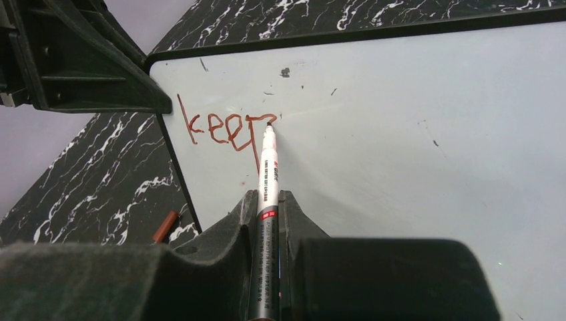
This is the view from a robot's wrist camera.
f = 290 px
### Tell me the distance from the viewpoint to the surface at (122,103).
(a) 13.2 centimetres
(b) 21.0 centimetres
b

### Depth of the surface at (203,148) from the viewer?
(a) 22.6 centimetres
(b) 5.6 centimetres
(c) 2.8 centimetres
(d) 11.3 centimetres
a

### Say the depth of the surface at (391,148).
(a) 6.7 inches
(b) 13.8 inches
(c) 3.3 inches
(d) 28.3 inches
a

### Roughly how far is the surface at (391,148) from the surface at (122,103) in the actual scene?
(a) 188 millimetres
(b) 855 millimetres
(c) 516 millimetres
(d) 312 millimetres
a

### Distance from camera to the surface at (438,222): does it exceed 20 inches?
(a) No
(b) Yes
a

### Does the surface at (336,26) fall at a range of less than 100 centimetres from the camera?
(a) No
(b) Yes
b

